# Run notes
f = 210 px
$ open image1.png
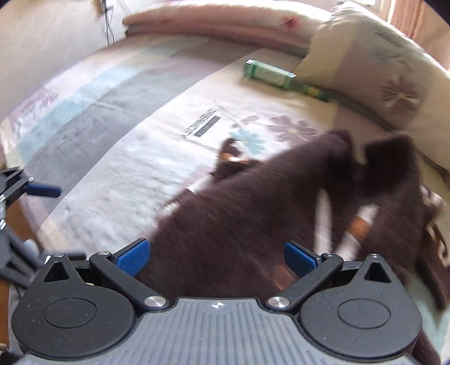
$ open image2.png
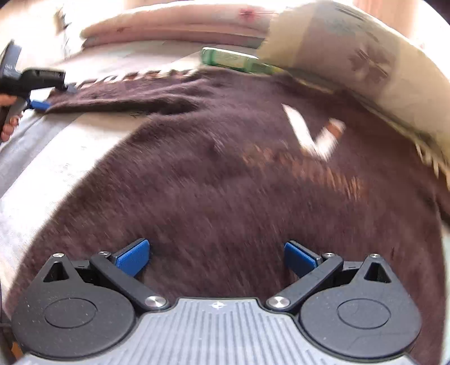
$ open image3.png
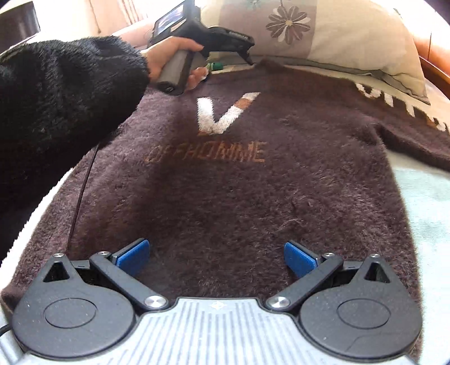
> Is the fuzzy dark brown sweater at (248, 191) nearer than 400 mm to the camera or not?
Yes.
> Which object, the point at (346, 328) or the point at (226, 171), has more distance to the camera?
the point at (226, 171)
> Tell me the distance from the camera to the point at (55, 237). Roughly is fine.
The depth is 197 mm.
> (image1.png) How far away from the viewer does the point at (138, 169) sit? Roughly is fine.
Roughly 331 mm.
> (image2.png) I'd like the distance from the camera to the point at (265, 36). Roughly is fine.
The depth is 574 mm.
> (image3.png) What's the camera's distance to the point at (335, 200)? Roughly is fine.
Looks like 165 mm.
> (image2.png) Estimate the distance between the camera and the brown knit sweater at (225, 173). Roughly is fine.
202 mm or so.
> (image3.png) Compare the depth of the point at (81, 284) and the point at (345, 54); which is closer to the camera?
The point at (81, 284), by the look of it.
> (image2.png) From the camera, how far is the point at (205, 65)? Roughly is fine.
The camera is 462 mm from the point at (205, 65).
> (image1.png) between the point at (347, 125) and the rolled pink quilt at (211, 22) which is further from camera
The more distant is the rolled pink quilt at (211, 22).
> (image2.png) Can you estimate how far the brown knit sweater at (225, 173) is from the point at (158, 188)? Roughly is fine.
It comes to 65 mm.
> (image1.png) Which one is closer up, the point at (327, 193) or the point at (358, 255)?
The nearer one is the point at (358, 255).
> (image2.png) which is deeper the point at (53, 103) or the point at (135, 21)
The point at (135, 21) is the more distant one.
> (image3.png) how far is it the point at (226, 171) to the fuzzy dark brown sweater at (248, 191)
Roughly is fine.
Roughly 35 mm in a straight line.
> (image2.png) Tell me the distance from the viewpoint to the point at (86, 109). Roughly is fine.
Close to 299 mm.
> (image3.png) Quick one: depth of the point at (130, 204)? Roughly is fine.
It's about 208 mm away.
